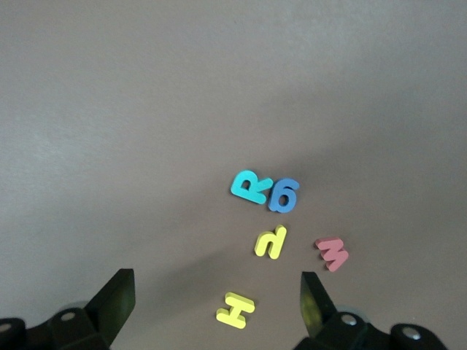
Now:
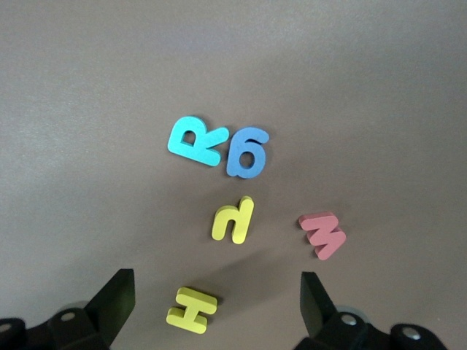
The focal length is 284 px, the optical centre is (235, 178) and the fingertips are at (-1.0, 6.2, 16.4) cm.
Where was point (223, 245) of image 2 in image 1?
[263, 260]
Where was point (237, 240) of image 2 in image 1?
[273, 256]
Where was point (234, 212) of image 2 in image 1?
[272, 236]
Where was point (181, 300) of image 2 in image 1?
[229, 302]
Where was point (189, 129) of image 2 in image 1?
[246, 179]
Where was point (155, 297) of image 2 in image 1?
[209, 298]
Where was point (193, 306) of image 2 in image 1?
[238, 306]
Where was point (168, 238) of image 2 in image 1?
[224, 254]
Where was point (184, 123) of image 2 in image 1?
[243, 175]
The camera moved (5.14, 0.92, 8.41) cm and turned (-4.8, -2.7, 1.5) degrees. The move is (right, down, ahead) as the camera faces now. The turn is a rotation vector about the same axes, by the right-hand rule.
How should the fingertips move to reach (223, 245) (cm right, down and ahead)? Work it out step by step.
Same point in image 1: (263, 260)
Lens distortion: small
Corrected for the turn = (263, 260) rotated by (4.8, 2.7, -1.5) degrees = (278, 234)
Shift in x = 278 - 223 = 55 px
Pixels from centre = 278 - 235 = 43 px
Depth = (focal length * move right - pixels from centre * move ahead) / shift = (284 * 5.14 - 43 * 8.41) / 55 = (1459.76 - 361.63) / 55 = 1098.13 / 55 = 20.0 cm
Right of the camera = (x - centre x) * depth / focal length = (223 - 235) * 20.0 / 284 = -0.8 cm
Down from the camera = (y - centre y) * depth / focal length = (245 - 178) * 20.0 / 284 = 4.7 cm
From the fingertips = (right, down, depth) - fingertips = (-0.8, 4.7, 20.0) - (-1.0, 6.2, 16.4) = (0.2, -1.5, 3.6) cm
Between the fingers? no
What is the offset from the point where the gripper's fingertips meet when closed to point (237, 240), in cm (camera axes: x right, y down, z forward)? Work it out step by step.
Same point in image 1: (273, 256)
Lens distortion: small
Corrected for the turn = (273, 256) rotated by (4.8, 2.7, -1.5) degrees = (288, 230)
Shift in x = 288 - 237 = 51 px
Pixels from centre = 288 - 235 = 53 px
Depth = (focal length * move right - pixels from centre * move ahead) / shift = (284 * 5.14 - 53 * 8.41) / 51 = (1459.76 - 445.73) / 51 = 1014.03 / 51 = 19.9 cm
Right of the camera = (x - centre x) * depth / focal length = (237 - 235) * 19.9 / 284 = 0.1 cm
Down from the camera = (y - centre y) * depth / focal length = (240 - 178) * 19.9 / 284 = 4.3 cm
From the fingertips = (right, down, depth) - fingertips = (0.1, 4.3, 19.9) - (-1.0, 6.2, 16.4) = (1.1, -1.9, 3.5) cm
Between the fingers? no
